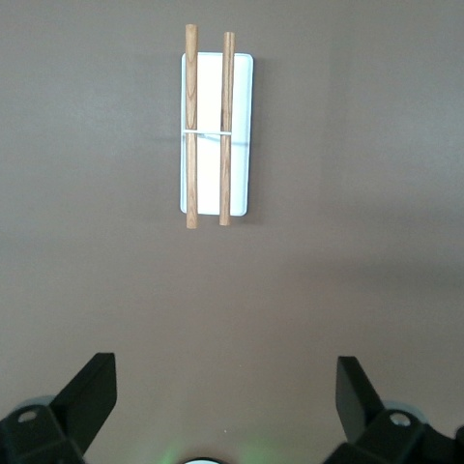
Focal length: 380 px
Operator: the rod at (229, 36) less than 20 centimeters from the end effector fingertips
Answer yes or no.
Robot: no
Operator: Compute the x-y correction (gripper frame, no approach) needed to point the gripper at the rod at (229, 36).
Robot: 1.6 centimeters left; 28.0 centimeters up
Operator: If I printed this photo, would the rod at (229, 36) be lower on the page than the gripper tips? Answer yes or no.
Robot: no
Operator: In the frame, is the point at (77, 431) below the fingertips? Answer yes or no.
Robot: yes
